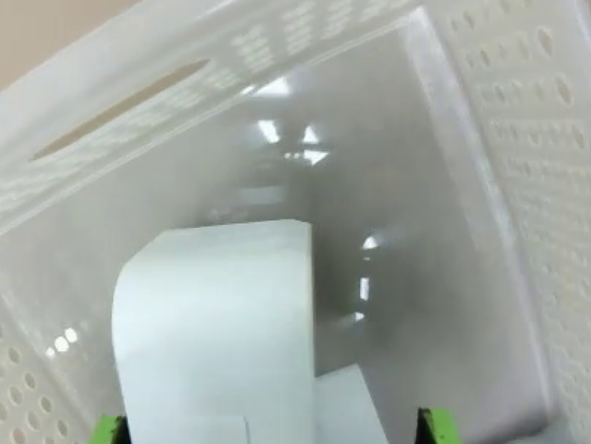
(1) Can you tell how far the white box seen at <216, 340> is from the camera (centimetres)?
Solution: I'd say 11.6 centimetres.
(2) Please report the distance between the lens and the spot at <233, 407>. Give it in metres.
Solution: Maybe 0.119 metres.
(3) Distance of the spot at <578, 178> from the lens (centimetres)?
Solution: That's 13.3 centimetres.
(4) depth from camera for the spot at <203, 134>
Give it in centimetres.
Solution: Maybe 17.7 centimetres.
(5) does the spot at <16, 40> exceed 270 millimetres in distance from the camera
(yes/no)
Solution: No
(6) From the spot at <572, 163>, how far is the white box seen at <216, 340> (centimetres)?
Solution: Approximately 10.5 centimetres.
